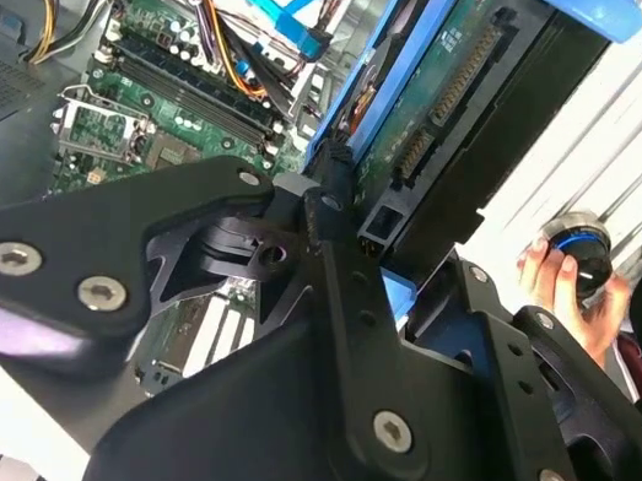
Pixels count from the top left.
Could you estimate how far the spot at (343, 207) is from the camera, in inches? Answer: 4.8 in
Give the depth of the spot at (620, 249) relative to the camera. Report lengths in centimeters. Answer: 49.1 cm
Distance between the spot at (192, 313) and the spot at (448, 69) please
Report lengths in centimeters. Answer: 41.9 cm
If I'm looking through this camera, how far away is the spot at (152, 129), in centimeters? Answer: 43.0 cm
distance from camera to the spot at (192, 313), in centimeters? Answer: 48.1 cm
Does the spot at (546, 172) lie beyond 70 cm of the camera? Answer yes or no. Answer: No
